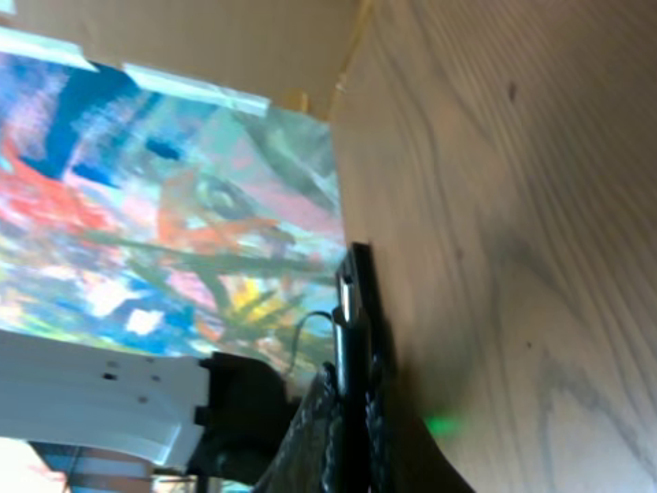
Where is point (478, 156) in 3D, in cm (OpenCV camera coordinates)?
(11.2, -6.7, 32.8)

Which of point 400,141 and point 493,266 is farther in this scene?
point 400,141

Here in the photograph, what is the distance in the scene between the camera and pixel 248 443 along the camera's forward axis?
33.2cm

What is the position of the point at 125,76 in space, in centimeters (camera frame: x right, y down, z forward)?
(-33.5, -28.1, 73.8)

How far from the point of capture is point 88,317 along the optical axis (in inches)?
49.42

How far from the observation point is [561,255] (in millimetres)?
238

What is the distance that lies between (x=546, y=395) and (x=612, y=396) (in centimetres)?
4.0

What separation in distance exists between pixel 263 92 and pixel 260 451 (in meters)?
0.601

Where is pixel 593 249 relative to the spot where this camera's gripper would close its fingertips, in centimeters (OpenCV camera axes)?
(13.1, -3.3, 12.4)

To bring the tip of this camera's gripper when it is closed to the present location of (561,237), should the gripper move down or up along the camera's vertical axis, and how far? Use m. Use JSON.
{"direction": "up", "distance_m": 0.039}

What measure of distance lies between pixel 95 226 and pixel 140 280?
0.673ft

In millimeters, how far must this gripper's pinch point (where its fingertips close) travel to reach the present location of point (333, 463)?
32

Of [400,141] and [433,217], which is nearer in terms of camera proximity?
[433,217]

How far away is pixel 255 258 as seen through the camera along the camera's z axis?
1.111 meters

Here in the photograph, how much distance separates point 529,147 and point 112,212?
90.9 centimetres

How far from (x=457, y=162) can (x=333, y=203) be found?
63.5 centimetres

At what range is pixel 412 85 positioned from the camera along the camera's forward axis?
1.510ft

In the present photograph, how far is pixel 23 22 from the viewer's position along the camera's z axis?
0.662 metres

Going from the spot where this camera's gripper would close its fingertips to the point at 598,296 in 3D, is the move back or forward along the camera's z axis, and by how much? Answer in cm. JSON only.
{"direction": "forward", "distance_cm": 11.7}

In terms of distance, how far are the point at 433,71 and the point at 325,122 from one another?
1.373 ft

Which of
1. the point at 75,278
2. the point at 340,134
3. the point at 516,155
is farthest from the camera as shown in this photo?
the point at 75,278

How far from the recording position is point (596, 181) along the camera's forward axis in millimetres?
223

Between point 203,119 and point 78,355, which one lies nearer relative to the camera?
point 78,355

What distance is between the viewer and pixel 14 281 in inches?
43.92

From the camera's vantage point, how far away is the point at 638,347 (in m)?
0.188

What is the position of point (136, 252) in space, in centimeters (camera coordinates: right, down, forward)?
(-45.6, 1.5, 106.8)

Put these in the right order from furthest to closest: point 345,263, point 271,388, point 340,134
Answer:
1. point 340,134
2. point 345,263
3. point 271,388
